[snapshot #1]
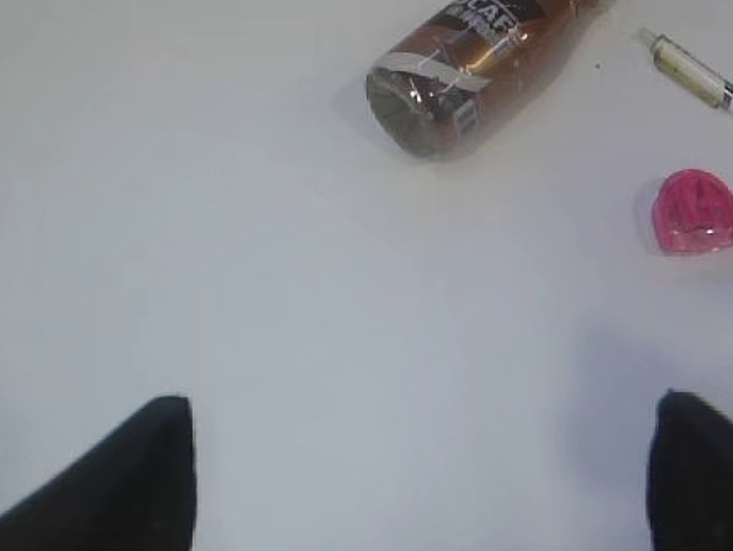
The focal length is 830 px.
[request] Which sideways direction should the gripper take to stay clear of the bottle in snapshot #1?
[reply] left
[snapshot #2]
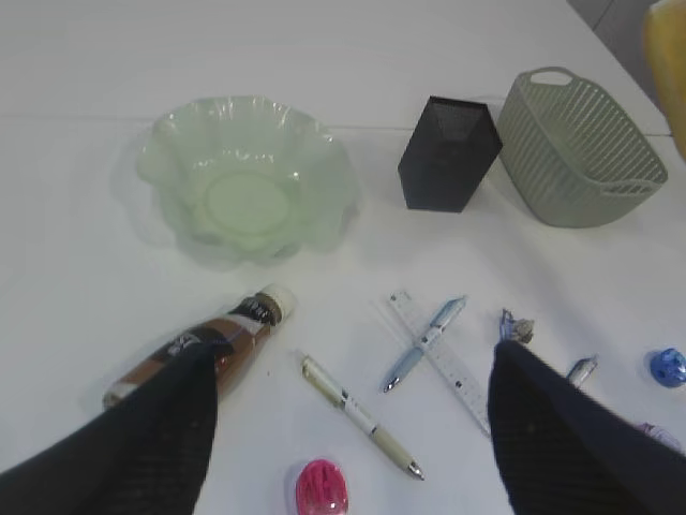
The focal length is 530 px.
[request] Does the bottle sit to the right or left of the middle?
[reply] left
